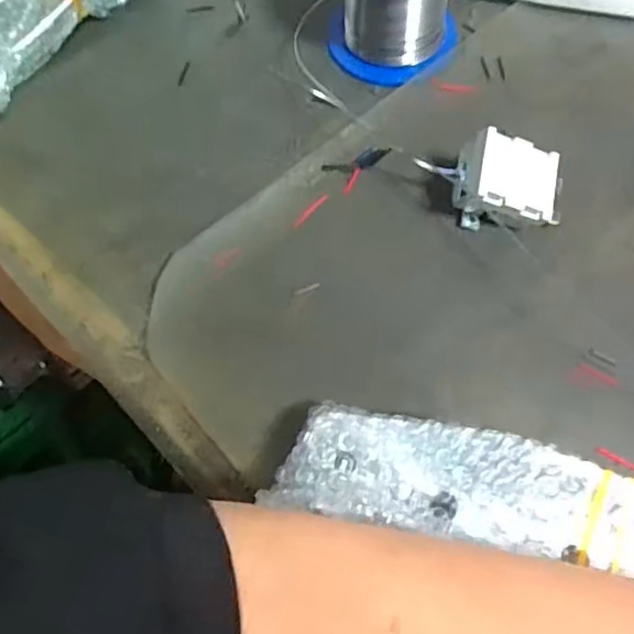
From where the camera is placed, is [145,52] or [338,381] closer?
[338,381]

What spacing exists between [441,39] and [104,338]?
223 mm

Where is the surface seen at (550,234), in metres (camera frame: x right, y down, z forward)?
(0.099, -0.035, 0.275)

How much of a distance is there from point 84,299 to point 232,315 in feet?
0.227

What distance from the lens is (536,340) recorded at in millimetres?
261

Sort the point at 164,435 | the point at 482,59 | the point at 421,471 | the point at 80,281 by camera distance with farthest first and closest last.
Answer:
the point at 482,59 → the point at 80,281 → the point at 164,435 → the point at 421,471

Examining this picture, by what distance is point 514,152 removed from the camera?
10.30 inches

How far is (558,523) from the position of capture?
0.206 meters

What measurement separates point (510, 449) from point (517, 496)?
0.57 inches

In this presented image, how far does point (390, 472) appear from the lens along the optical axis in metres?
0.214

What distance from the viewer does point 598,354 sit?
257mm

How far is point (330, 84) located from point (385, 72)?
31 millimetres

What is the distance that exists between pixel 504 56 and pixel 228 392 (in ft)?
0.713

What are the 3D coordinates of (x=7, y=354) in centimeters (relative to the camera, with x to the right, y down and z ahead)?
(-42.8, 5.1, 90.2)

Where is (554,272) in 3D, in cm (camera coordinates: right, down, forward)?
(9.8, -1.9, 27.1)

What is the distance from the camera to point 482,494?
0.207 meters

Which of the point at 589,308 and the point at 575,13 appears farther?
the point at 575,13

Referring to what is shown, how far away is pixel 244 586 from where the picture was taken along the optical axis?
0.466ft

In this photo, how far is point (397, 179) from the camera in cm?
29.3

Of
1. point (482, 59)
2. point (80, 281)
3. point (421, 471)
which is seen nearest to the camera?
point (421, 471)

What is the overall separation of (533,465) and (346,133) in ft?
0.559

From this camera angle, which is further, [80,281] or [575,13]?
[575,13]

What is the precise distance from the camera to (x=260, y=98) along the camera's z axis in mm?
318
